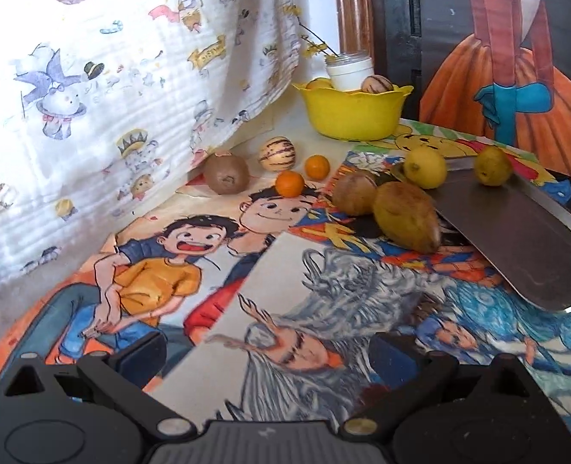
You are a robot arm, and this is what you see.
- From the camera, how far is the spot at pixel column 186, row 48? [m] Return JSON.
- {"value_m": 0.262}
- From the camera's point of view, which is nearer: the spot at pixel column 512, row 227 or the spot at pixel column 524, row 337? Return JSON.
- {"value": "spot at pixel column 524, row 337"}
- Please report how much more distance separates the camera from the spot at pixel column 199, row 40 than from the spot at pixel column 126, row 292. [m] Return JSON.
- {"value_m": 0.047}
- Could you figure out which of the spot at pixel column 435, row 218 and the spot at pixel column 300, row 78 is farther away? Return JSON.
- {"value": "spot at pixel column 300, row 78"}
- Find the real distance, not the image one, between the spot at pixel column 524, row 337 and the spot at pixel column 186, row 48. [m] Return JSON.
- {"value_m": 0.380}
